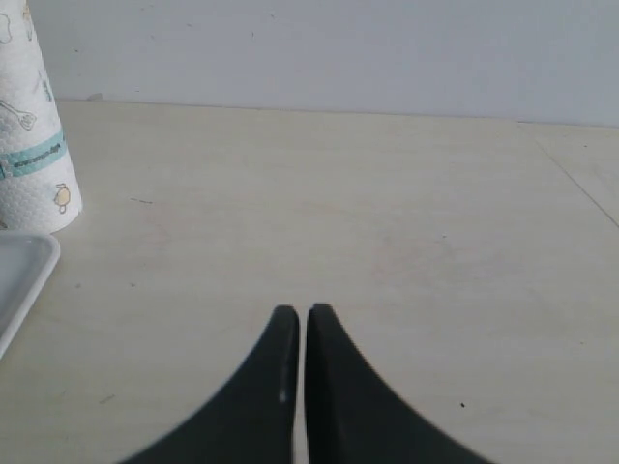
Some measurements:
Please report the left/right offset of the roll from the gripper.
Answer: left by 21.5 centimeters
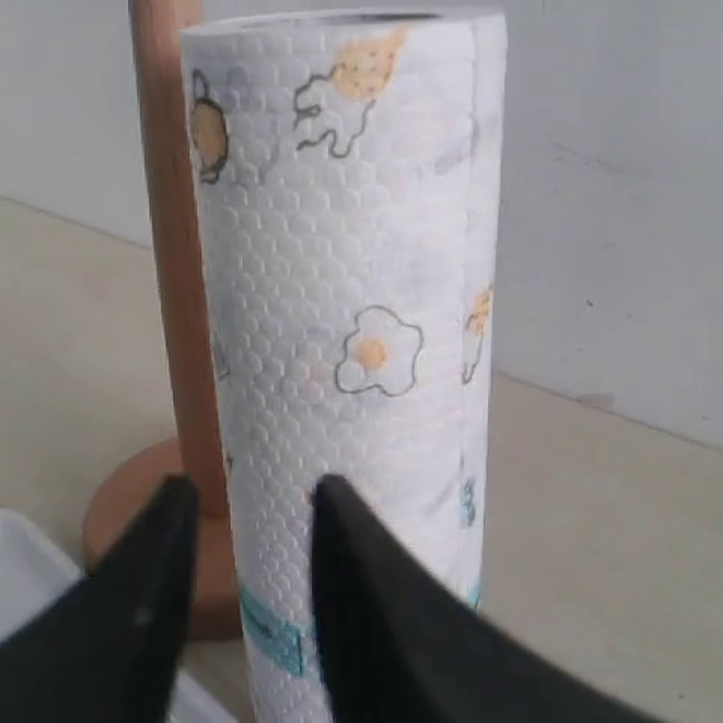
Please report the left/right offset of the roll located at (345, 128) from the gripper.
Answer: right by 1.9 centimeters
